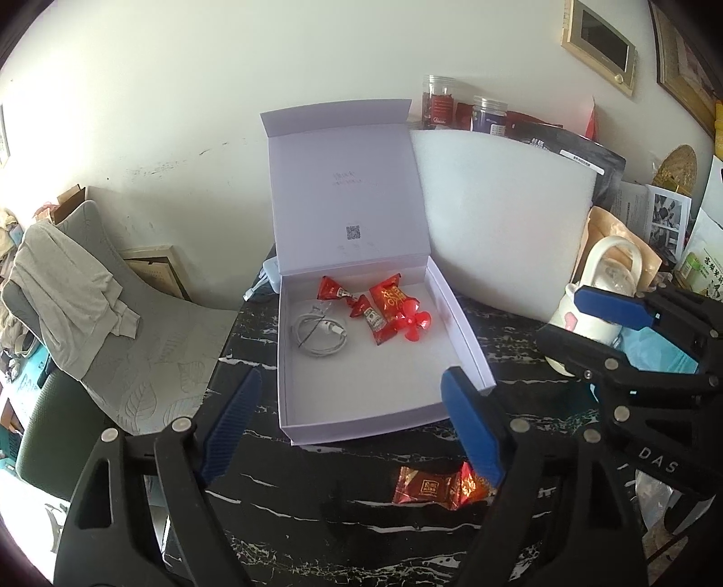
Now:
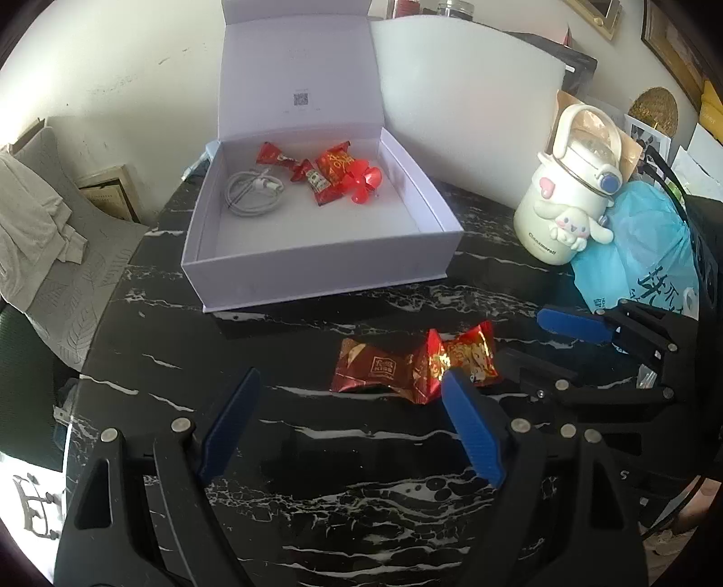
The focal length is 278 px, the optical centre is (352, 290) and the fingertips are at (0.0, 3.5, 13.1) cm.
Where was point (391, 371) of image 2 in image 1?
[435, 490]
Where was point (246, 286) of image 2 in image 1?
[328, 433]
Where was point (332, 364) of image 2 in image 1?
[394, 484]
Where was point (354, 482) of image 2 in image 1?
[406, 558]
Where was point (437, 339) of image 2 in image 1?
[468, 470]
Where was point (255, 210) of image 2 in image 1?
[323, 351]
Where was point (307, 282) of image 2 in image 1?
[376, 428]
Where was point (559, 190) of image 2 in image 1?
[580, 325]
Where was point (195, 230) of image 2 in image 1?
[281, 389]
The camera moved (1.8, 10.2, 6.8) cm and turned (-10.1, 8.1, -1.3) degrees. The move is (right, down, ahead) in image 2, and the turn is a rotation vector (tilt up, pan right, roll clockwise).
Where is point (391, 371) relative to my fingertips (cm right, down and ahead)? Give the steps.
Same point in image 1: (435, 490)
Lens distortion: too large to triangulate
Depth ≈ 18.4 cm
Right of the camera ≈ 2.7 cm
Down from the camera ≈ 5.6 cm
From the fingertips = (right, down, depth) − fingertips = (2.7, 5.6, 18.4) − (0.0, 3.5, 13.1) = (2.7, 2.1, 5.3) cm
Between the fingers? no
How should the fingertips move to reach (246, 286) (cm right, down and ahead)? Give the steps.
Same point in image 1: (328, 433)
Lens distortion: too large to triangulate
Depth ≈ 20.2 cm
Right of the camera ≈ -8.0 cm
Down from the camera ≈ -0.3 cm
From the fingertips = (right, down, depth) − fingertips = (-8.0, -0.3, 20.2) − (0.0, 3.5, 13.1) = (-8.0, -3.8, 7.1) cm
Between the fingers? no
